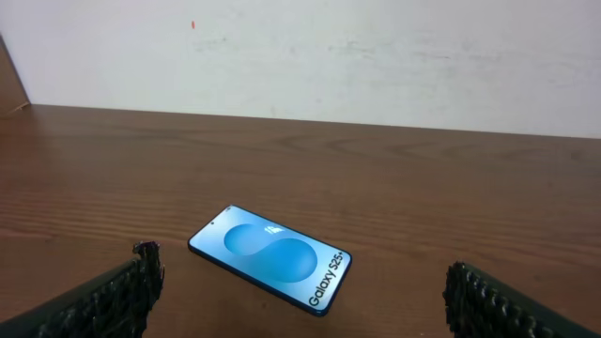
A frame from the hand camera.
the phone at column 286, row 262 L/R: left
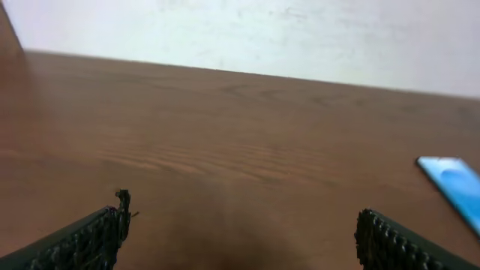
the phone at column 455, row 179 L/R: right
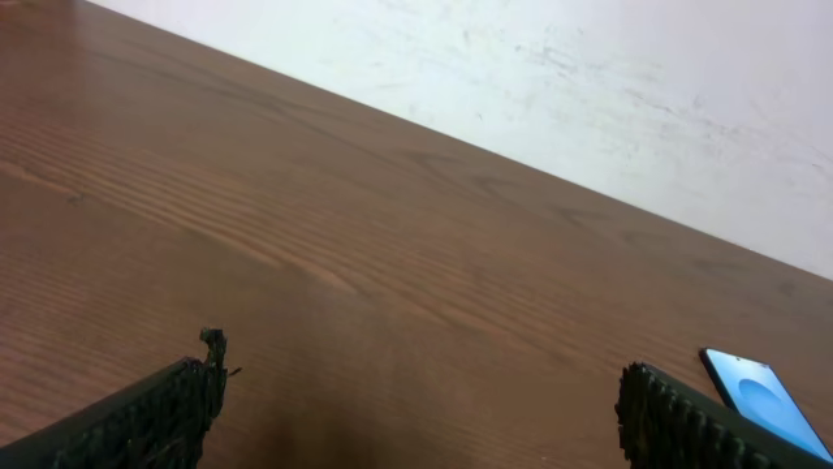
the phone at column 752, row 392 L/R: right
